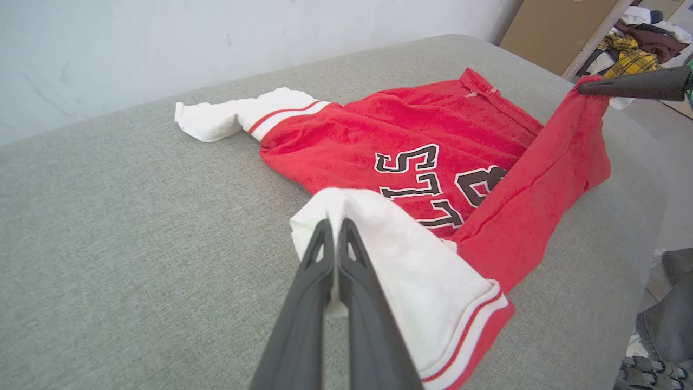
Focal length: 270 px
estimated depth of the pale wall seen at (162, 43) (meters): 0.374
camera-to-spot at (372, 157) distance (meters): 0.241
